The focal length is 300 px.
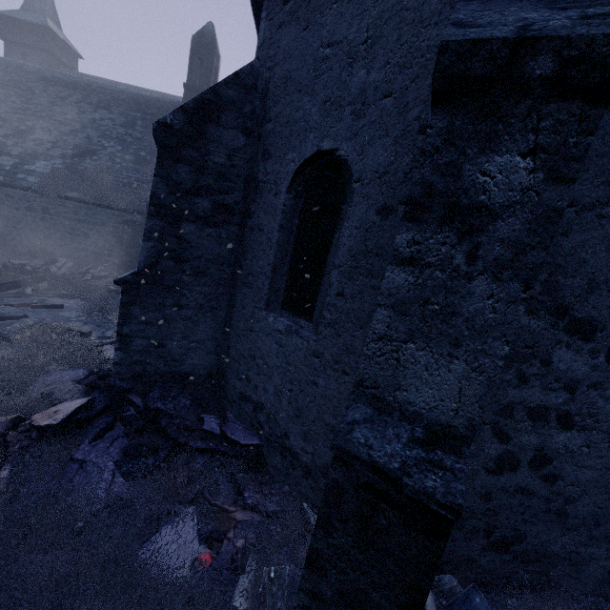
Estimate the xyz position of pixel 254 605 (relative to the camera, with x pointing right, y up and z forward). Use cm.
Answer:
(-42, -247, 251)

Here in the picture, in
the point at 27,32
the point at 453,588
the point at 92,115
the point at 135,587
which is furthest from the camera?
the point at 27,32

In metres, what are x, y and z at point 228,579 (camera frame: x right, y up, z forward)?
(-0.68, -2.43, 2.69)

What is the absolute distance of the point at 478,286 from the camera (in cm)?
139

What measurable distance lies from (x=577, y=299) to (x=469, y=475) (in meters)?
1.70

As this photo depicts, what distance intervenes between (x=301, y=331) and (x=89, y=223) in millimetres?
12883

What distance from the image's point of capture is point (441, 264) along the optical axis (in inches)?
56.9

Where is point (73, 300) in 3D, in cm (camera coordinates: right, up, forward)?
(-678, 13, 895)

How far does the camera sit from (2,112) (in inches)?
542

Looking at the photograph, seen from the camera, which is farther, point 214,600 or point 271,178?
point 271,178

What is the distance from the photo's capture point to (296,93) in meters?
3.49

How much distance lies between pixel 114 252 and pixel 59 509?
39.7 ft

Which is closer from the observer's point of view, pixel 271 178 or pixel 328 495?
pixel 328 495

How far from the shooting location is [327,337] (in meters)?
3.13

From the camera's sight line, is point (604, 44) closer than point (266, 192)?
Yes

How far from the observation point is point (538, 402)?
2.55 metres

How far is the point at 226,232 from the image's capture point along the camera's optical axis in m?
4.14

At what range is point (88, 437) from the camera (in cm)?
342

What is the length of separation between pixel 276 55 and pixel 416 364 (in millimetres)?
4155

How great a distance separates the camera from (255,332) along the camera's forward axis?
4.05 m

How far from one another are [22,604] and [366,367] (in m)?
2.91

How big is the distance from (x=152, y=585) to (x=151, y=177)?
1430 centimetres

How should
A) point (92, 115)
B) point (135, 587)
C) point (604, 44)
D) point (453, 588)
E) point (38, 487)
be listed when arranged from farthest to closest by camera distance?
point (92, 115) > point (38, 487) > point (453, 588) > point (135, 587) > point (604, 44)
